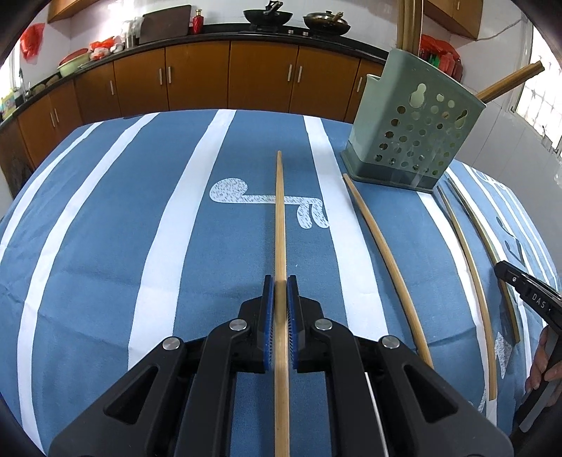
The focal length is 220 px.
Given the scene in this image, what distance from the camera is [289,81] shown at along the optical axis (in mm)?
1043

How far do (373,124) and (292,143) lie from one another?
4.01 inches

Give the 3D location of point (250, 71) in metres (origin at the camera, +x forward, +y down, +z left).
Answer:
(0.973, -0.875, 0.163)

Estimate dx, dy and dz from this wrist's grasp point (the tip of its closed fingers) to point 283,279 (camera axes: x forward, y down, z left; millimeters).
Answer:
(-5, -5, -2)

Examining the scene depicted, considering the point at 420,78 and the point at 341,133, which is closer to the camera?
the point at 420,78

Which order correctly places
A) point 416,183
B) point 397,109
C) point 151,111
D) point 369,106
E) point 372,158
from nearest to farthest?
1. point 397,109
2. point 369,106
3. point 372,158
4. point 416,183
5. point 151,111

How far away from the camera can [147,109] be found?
40.43 inches

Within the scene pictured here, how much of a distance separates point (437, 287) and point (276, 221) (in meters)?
0.145

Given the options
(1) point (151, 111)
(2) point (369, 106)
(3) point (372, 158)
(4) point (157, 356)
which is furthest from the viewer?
(1) point (151, 111)

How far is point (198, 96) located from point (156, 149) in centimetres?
113.6

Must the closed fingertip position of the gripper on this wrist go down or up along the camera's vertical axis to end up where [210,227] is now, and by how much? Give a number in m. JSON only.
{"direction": "up", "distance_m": 0.035}

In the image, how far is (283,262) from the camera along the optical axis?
0.135m

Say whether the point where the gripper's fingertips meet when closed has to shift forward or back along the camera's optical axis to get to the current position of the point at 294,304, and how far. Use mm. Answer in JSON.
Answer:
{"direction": "back", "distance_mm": 37}

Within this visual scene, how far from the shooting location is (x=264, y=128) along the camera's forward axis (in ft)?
0.849

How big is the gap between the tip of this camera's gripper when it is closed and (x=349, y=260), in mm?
55

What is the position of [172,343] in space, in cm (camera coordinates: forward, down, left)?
(6.4, 4.2, 3.9)

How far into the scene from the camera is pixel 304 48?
0.883 m

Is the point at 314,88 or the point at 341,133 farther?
the point at 314,88

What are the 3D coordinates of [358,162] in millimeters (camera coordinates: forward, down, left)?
(204, -67, -79)

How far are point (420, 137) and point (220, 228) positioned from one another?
205 mm

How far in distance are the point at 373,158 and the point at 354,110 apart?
1.294 metres

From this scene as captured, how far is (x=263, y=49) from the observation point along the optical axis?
0.873m

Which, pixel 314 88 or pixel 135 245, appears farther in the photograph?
pixel 314 88

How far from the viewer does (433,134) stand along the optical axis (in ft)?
0.539

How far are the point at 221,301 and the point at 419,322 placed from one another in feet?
0.434

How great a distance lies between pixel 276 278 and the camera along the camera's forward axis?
0.414 ft

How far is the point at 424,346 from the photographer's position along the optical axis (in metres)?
0.105
